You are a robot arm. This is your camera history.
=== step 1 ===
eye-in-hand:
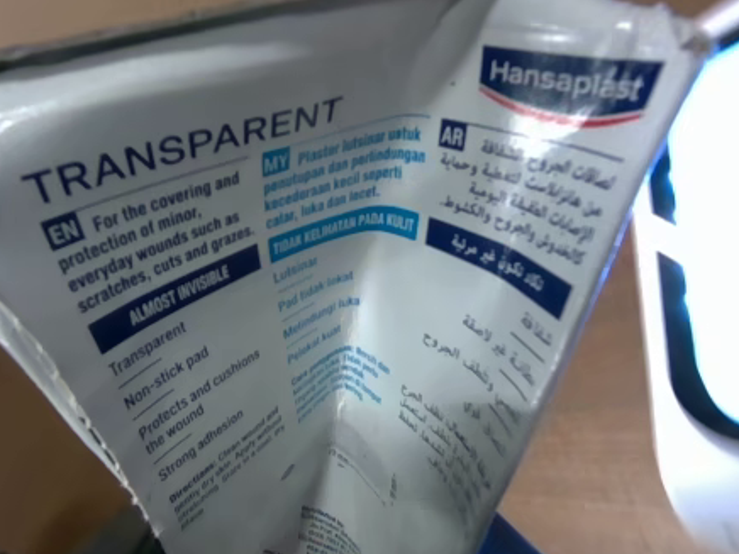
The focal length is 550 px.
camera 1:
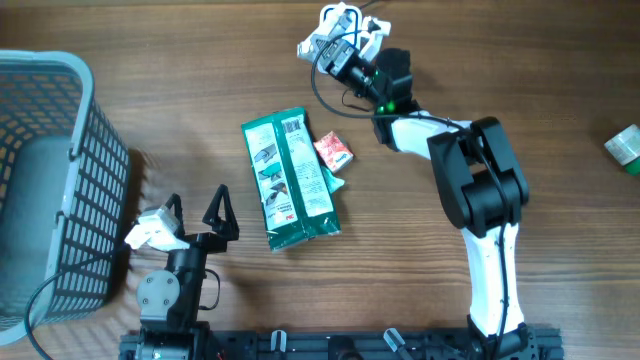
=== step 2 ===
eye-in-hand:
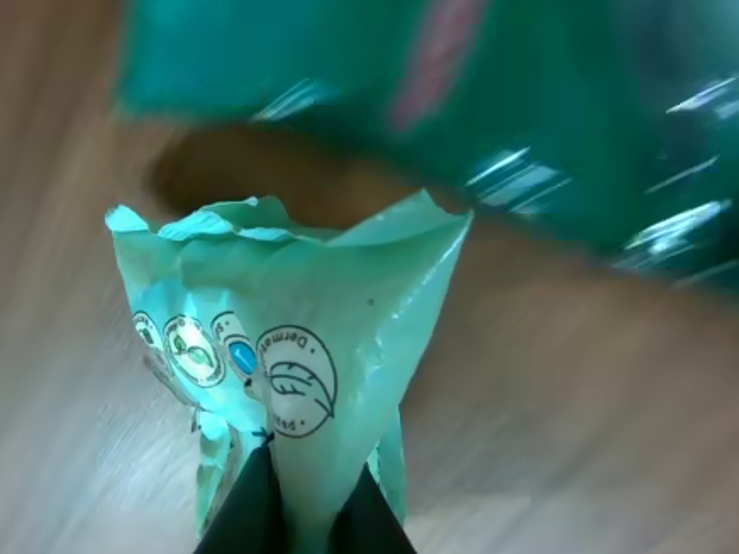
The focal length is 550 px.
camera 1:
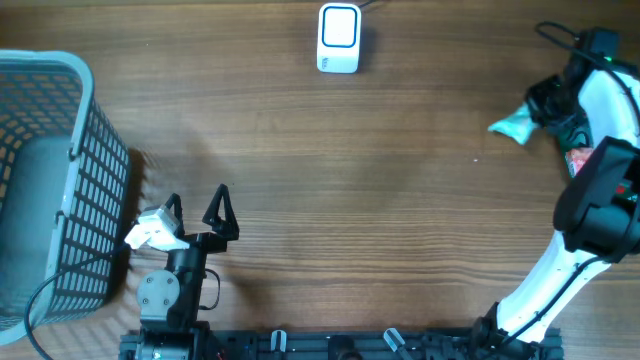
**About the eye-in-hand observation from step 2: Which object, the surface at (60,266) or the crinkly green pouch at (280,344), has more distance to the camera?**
surface at (60,266)

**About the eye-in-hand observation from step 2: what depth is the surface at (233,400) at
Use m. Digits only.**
0.086

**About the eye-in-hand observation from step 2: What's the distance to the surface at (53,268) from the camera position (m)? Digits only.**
0.138

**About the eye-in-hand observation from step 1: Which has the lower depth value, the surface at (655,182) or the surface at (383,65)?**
surface at (383,65)

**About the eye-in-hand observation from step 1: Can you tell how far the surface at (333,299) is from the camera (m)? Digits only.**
0.077

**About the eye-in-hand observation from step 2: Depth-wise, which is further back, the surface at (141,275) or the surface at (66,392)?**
surface at (66,392)

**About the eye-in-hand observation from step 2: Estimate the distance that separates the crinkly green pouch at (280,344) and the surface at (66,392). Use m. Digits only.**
0.110

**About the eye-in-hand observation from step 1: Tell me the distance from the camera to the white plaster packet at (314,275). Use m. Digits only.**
0.073

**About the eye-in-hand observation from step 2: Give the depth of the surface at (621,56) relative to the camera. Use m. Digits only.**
0.117

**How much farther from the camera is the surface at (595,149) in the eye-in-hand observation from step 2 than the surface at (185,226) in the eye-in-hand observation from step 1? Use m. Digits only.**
0.063

